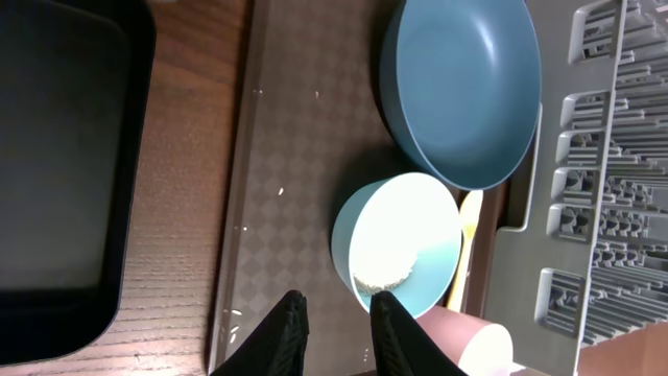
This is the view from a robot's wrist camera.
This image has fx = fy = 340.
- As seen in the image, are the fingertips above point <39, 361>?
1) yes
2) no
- 1
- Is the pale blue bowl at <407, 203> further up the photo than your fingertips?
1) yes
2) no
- 1
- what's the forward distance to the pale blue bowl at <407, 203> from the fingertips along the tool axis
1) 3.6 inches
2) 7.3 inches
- 2
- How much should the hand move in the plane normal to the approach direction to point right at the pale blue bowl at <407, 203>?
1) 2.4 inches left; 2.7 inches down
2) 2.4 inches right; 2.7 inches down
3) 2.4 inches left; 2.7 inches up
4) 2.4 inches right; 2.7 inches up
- 2
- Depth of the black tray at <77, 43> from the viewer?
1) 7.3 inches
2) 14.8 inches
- 1
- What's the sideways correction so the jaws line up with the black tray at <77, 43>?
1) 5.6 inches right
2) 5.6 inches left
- 2
